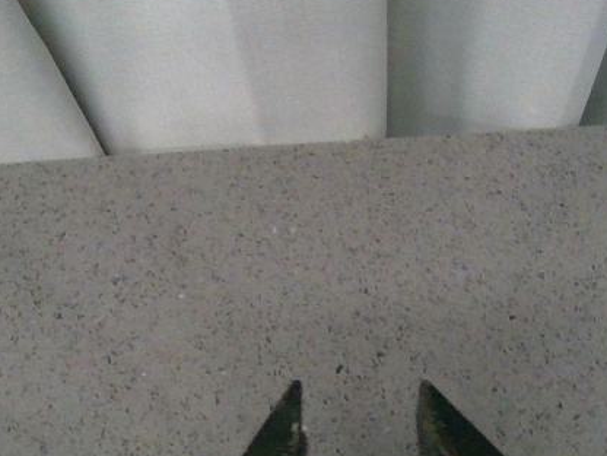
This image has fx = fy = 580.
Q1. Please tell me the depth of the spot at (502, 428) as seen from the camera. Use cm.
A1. 22.7

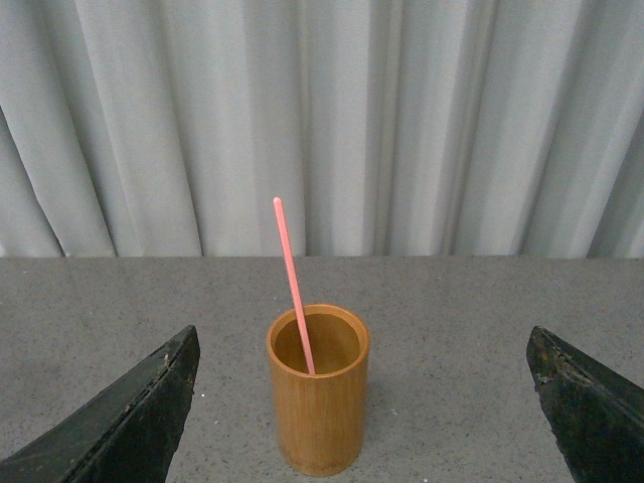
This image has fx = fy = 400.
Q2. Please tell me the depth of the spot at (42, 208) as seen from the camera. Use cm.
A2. 59.7

